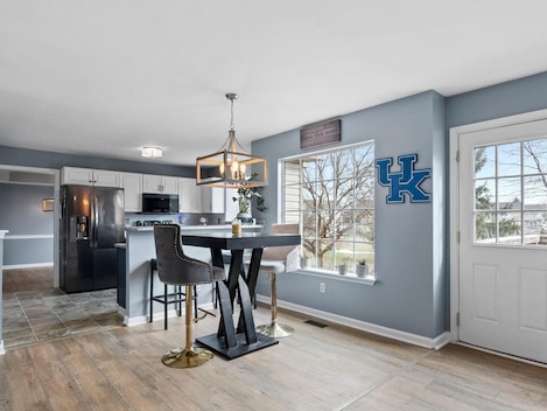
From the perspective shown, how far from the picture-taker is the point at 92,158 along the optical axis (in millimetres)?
6346

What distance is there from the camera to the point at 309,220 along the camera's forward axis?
15.1 ft

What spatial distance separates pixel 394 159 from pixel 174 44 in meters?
2.32

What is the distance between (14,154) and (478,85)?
6490 mm

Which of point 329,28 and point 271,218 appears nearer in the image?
point 329,28

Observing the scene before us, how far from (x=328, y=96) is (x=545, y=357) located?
9.63 feet

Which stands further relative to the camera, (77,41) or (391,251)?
(391,251)

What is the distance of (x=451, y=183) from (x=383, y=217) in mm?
709

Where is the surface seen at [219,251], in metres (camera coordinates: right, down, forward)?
(-0.51, 0.44, 3.21)

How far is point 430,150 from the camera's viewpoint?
3299mm

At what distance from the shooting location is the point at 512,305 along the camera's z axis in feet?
9.98

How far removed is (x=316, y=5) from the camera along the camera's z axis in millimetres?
2042

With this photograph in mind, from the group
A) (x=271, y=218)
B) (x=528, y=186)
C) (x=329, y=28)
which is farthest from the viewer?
(x=271, y=218)

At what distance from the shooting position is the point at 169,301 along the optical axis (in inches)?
143

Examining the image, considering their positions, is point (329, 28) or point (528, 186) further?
point (528, 186)

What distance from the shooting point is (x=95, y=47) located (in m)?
2.45

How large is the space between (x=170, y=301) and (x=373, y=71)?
2977 mm

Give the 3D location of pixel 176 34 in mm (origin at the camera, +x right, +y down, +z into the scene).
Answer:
(-648, -1131, 2313)

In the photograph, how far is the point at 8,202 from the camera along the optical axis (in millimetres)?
7889

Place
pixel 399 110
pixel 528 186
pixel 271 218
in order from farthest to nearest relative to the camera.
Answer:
pixel 271 218 > pixel 399 110 > pixel 528 186

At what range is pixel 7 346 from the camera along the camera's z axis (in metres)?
3.05

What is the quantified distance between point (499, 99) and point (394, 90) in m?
0.89

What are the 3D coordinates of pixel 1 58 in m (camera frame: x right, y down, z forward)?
(-2.07, -1.11, 2.58)
